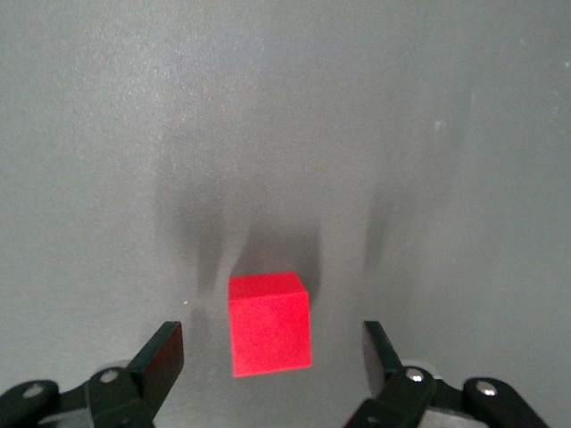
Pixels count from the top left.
Operator: In this image, is the red cube narrower than 7 centimetres?
Robot: yep
